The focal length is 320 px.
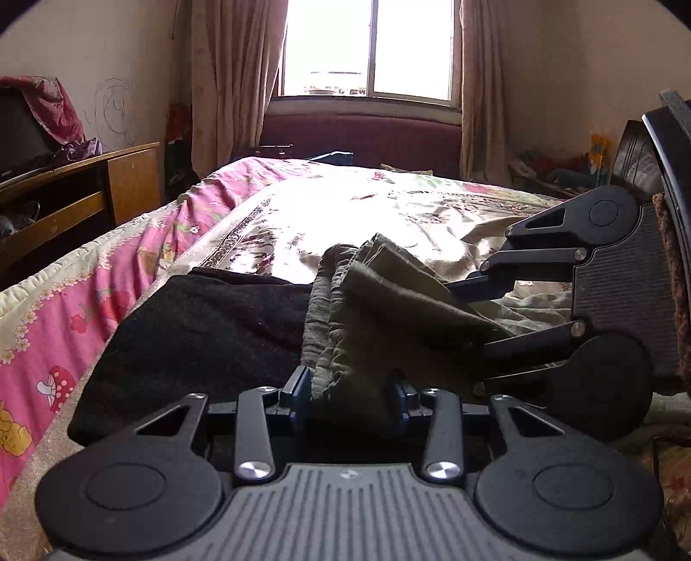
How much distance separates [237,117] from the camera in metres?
1.873

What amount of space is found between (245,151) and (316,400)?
2.153 m

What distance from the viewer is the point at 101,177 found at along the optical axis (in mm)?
832

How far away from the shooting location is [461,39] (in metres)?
1.754

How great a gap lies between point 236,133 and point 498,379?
2301mm

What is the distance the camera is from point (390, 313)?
0.167m

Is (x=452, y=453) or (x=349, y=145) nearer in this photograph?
(x=452, y=453)

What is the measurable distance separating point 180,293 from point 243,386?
0.106 meters

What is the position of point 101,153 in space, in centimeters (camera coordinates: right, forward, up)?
(-93.6, 85.7, 55.9)

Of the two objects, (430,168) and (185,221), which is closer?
(185,221)

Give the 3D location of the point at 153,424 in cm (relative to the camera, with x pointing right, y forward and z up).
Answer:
(-5.5, 7.4, -3.5)

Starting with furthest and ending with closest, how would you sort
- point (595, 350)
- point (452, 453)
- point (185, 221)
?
point (185, 221) > point (595, 350) > point (452, 453)

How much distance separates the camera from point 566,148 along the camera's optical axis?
5.652 ft

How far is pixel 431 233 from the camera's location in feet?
1.772

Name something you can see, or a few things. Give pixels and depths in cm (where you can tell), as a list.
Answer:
- wooden cabinet (87,194): 80.0 cm
- window (367,48)
- black garment (207,328): 19.8 cm
- floral beige cover (389,216): 61.8 cm

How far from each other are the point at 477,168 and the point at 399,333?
2.270 m

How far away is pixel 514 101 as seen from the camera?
5.891ft

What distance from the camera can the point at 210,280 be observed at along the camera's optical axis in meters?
0.256
